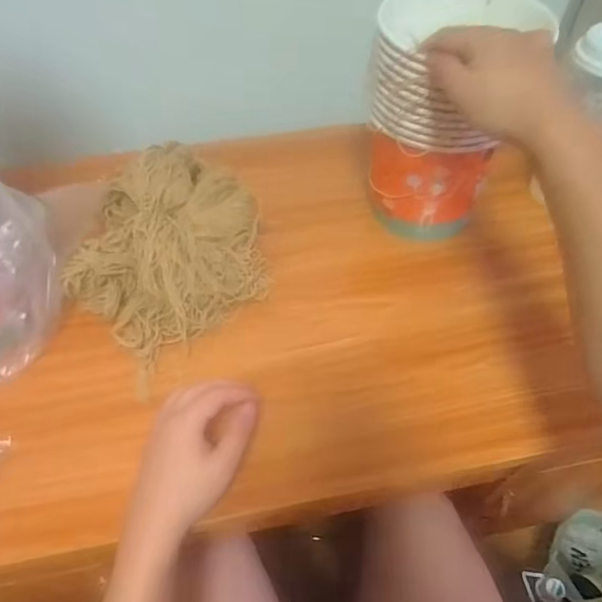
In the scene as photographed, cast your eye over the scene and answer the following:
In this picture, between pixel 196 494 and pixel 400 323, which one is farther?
pixel 400 323

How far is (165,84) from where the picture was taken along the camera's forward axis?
75.0cm

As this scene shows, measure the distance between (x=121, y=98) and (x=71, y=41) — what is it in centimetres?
8.6

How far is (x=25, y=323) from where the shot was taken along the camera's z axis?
474 mm

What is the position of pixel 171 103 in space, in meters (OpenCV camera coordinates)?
(-0.197, -0.293, 0.762)

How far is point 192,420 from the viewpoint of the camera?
370 millimetres

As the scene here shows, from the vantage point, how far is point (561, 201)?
336 mm

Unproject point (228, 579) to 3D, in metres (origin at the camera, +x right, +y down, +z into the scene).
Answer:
(-0.086, 0.333, 0.512)

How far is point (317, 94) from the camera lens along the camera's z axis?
796mm

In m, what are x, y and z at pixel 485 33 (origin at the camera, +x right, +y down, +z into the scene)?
(0.146, -0.206, 0.397)

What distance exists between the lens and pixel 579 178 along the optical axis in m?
0.33

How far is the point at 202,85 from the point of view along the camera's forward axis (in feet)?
2.53

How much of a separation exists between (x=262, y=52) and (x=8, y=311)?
548 mm

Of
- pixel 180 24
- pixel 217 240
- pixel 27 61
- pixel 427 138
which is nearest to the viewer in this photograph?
pixel 427 138

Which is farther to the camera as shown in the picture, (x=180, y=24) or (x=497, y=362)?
(x=180, y=24)

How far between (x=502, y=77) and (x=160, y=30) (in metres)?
0.54

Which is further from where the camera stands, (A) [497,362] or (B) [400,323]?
(B) [400,323]

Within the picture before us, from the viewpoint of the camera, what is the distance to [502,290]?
0.51 m

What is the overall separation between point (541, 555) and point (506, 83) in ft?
3.34

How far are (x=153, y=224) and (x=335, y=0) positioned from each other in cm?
48.8

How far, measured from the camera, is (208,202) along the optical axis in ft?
1.80

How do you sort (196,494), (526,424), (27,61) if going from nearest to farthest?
1. (196,494)
2. (526,424)
3. (27,61)

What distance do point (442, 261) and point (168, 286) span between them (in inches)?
12.38
